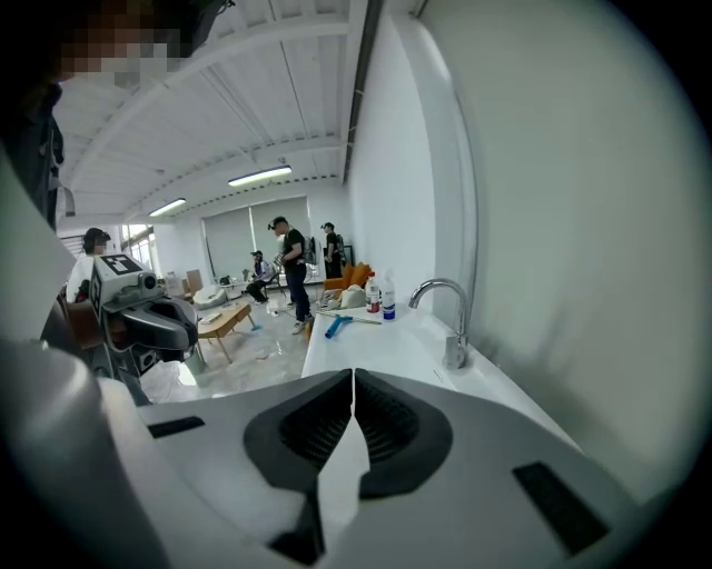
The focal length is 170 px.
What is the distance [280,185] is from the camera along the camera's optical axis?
3417 mm

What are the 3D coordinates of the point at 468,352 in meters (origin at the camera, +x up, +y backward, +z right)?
(-0.184, -0.416, 0.329)

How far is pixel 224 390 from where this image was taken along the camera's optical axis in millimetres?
1185

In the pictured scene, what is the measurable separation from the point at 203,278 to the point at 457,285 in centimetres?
563.7

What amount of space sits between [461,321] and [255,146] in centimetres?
323.0

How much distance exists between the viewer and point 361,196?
6.734ft

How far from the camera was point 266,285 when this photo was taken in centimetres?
337.2

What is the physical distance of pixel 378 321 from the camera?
2.461 ft

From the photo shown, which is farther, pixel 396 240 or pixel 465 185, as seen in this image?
pixel 396 240

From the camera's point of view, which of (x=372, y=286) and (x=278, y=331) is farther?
(x=278, y=331)

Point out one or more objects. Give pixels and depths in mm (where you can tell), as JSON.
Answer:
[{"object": "spray bottle", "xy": [387, 299], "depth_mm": 718}, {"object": "curved faucet", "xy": [455, 352], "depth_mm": 384}, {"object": "wall", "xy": [555, 223]}]

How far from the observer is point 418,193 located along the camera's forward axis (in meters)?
0.643

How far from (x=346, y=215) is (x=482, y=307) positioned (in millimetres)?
3726

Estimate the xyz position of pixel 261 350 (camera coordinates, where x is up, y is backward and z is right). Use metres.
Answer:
(-0.736, -1.808, -1.112)

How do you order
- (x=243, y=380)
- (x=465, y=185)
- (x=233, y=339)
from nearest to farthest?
(x=465, y=185), (x=243, y=380), (x=233, y=339)

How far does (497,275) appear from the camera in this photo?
487mm

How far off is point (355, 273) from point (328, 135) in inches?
85.69

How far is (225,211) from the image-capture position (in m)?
3.415
